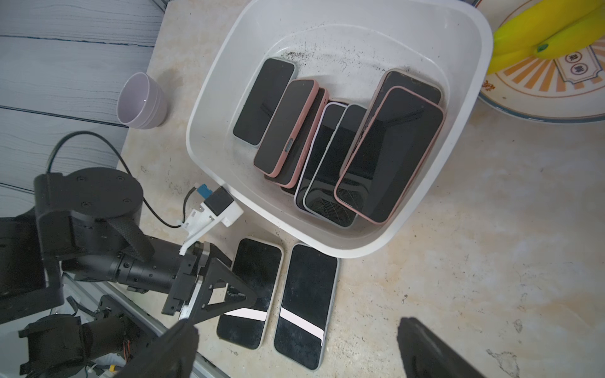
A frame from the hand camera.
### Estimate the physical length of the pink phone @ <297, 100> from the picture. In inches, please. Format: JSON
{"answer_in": 6}

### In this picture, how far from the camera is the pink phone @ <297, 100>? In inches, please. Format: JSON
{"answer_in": 13}

